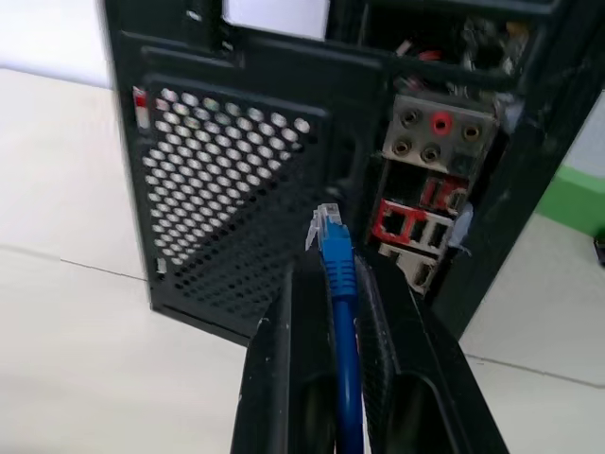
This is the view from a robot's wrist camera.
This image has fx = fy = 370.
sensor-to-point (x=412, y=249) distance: 17.5 centimeters.
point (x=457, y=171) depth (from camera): 14.9 centimeters.
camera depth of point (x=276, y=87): 15.0 centimeters.
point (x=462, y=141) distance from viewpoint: 14.2 centimeters.
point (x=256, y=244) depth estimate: 19.9 centimeters.
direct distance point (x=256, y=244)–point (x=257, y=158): 5.0 centimeters.
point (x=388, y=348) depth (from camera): 6.1 centimeters.
